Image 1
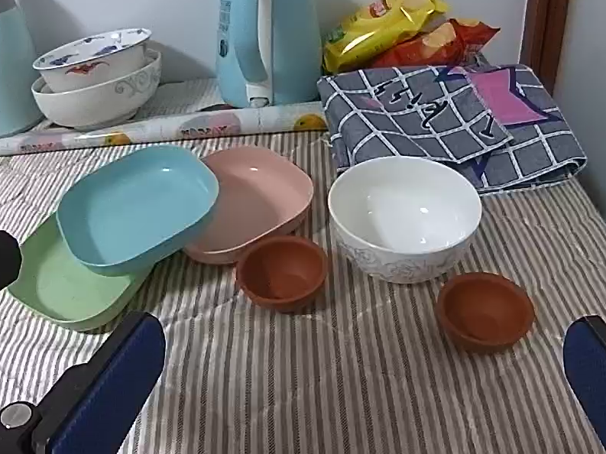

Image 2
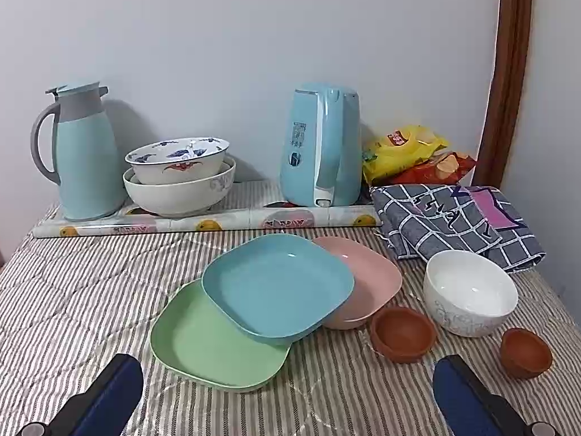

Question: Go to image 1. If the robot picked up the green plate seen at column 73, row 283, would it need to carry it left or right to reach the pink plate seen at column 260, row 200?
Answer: right

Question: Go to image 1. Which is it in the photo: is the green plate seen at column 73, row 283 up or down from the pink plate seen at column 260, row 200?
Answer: down

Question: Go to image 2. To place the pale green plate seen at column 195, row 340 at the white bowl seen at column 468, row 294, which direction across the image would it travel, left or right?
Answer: right

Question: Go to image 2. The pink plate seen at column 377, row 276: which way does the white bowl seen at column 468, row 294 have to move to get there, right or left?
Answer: left

